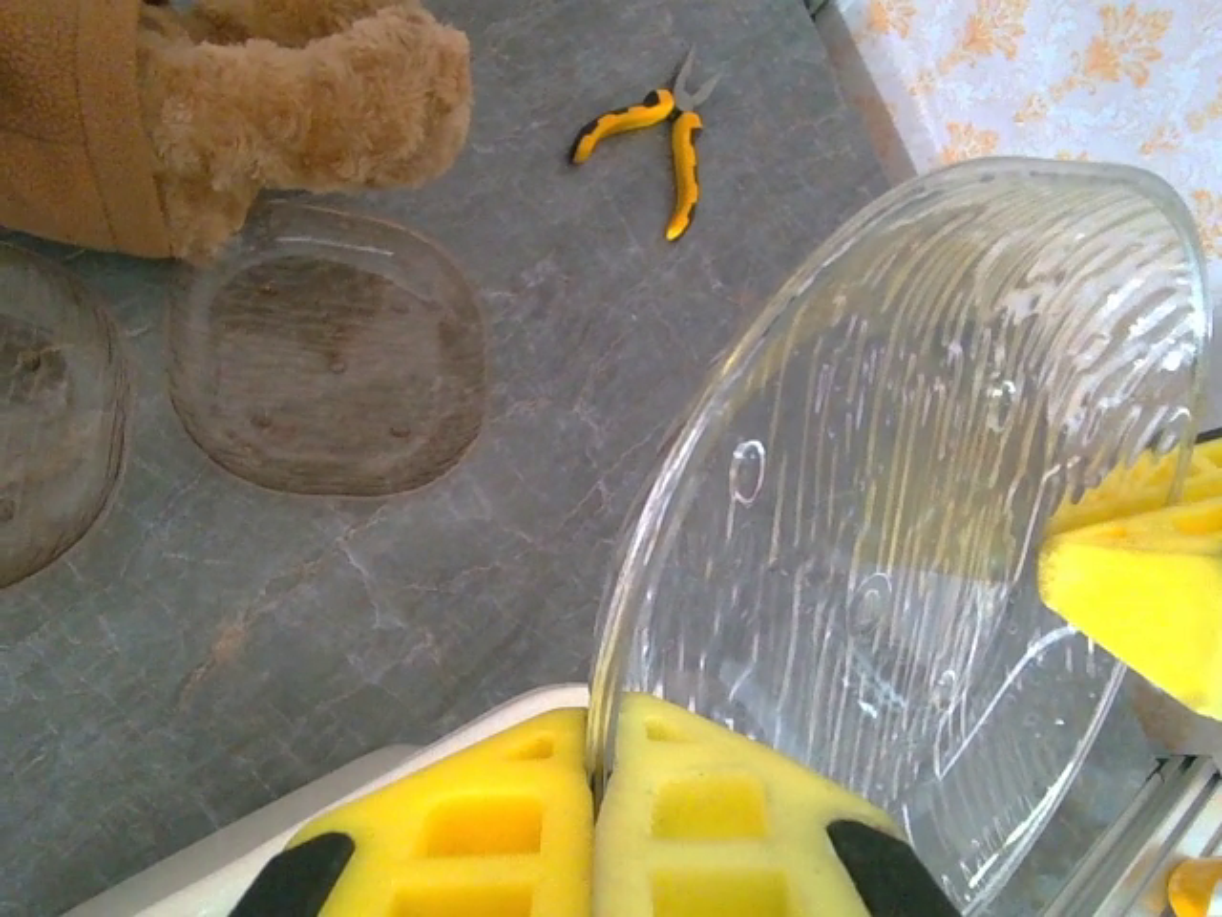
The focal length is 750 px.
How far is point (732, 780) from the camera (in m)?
0.070
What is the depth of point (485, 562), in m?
0.372
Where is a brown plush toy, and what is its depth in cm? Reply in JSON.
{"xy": [249, 96], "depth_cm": 27.1}
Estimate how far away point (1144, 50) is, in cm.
50.1
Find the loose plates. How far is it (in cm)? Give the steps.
Position in the image: (329, 344)
Opposite edges: (168, 341), (485, 354)
Apparent size = sqrt((485 - 168)**2 + (354 - 341)**2) = 317 px
Real size ~ 14.7 cm
Distance = focal length * real size / apparent size = 750 * 14.7 / 317 = 34.8 cm
